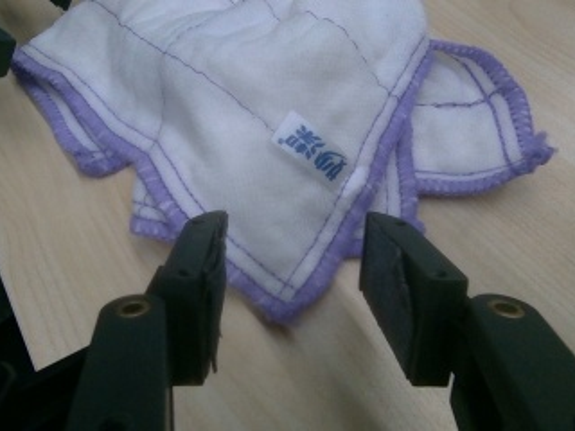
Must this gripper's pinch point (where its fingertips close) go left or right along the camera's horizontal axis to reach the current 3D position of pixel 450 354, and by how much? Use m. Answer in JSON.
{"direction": "right", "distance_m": 0.030}

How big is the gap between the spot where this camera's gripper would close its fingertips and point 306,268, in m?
0.014

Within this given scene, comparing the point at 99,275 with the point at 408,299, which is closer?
the point at 408,299

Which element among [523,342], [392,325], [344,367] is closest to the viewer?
[523,342]

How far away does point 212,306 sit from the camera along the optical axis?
2.97 inches

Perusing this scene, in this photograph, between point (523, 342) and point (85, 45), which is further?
point (85, 45)

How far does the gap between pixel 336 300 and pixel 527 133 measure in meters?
0.090

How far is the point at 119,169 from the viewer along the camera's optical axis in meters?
0.148

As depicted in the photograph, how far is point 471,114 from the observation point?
0.501ft

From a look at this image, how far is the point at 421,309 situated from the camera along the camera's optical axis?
0.242 feet

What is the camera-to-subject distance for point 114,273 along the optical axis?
0.423 ft

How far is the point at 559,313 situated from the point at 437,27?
0.440ft

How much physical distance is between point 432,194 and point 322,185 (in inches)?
1.80

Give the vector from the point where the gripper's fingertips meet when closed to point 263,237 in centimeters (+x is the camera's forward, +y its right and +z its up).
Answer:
(0.9, -0.8, -0.1)

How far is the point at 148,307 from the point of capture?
63 millimetres

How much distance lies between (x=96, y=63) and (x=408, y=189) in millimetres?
136

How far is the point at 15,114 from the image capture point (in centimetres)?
16.3

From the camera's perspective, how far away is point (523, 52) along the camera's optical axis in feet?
0.586

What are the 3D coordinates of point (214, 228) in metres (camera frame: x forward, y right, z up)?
(0.085, -0.016, -0.003)

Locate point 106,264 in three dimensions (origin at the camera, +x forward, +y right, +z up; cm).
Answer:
(13.0, -6.2, -1.7)

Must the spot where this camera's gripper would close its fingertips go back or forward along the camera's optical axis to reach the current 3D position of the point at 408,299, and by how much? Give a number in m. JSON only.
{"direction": "back", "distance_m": 0.034}

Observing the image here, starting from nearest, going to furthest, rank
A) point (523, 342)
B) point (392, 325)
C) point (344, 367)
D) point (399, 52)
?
point (523, 342)
point (392, 325)
point (344, 367)
point (399, 52)

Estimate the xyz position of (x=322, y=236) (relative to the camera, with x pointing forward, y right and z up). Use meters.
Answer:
(0.124, 0.011, -0.006)

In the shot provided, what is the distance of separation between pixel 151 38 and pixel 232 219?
7.6 centimetres

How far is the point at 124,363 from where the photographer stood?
5.2 centimetres

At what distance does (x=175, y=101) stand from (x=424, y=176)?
91 millimetres

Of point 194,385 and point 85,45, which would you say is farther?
point 85,45
